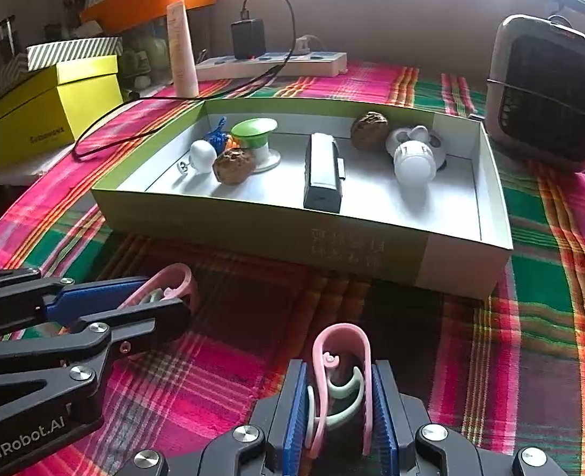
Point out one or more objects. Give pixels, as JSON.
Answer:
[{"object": "yellow box", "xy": [48, 110]}]

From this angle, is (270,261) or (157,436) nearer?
(157,436)

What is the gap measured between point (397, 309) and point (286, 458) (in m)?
0.09

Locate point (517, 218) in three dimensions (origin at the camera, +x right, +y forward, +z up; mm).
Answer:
(145, 181, 18)

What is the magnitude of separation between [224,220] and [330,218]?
55 millimetres

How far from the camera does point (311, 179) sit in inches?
6.74

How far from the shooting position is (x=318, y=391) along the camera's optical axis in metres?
0.10

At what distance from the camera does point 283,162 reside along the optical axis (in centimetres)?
24.3

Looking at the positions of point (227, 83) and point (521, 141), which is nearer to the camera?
point (521, 141)

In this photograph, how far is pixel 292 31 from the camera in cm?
57.6

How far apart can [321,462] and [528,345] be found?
105 mm

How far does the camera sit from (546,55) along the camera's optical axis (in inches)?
6.97

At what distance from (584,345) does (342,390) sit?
12.7 centimetres

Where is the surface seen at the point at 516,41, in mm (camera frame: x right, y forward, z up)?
(170, 188, 171)

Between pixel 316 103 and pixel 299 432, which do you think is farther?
pixel 316 103

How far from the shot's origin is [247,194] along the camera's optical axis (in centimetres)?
21.7

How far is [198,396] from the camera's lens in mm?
121

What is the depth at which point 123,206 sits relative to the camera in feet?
0.61
